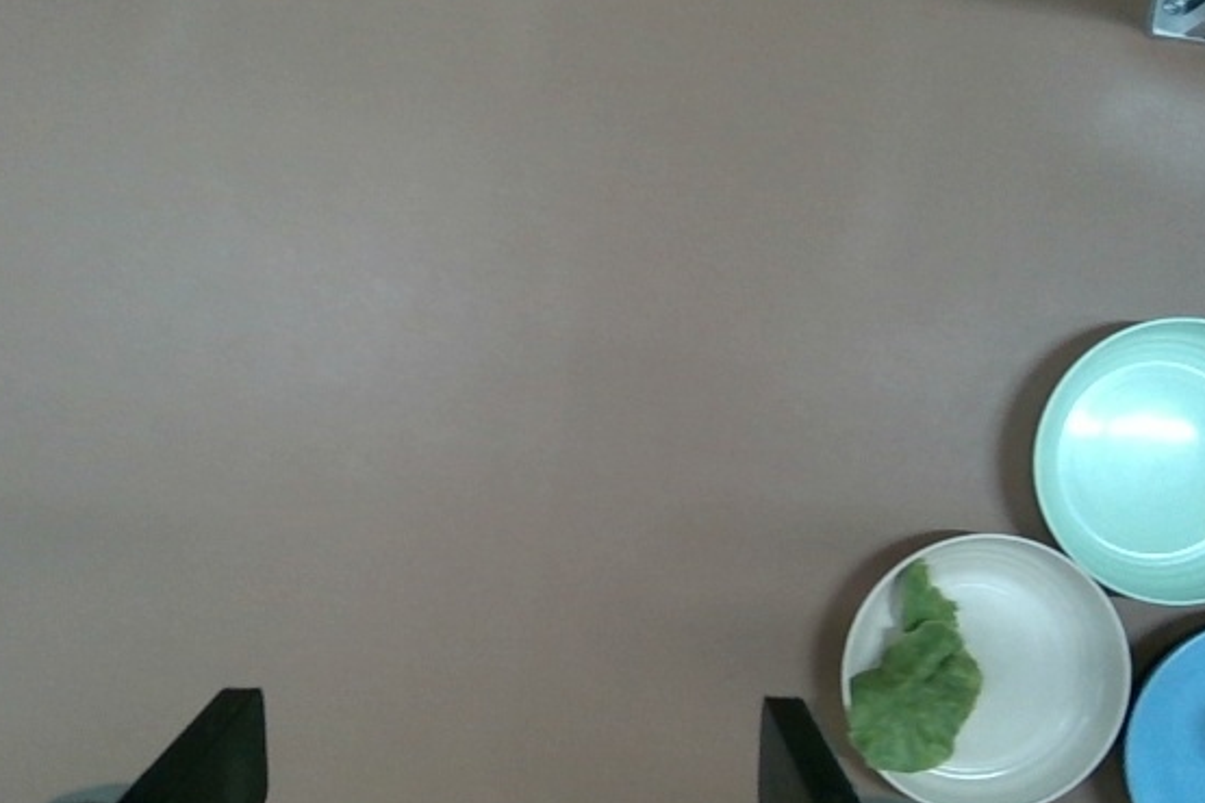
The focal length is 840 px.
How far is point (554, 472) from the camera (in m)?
0.600
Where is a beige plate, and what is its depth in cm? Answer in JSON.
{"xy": [1054, 676], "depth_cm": 58.9}
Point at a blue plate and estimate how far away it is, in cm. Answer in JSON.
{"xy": [1195, 762], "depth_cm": 58.6}
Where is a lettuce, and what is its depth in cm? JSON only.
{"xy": [917, 684], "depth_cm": 57.6}
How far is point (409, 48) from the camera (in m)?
0.594
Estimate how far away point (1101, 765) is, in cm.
59.7
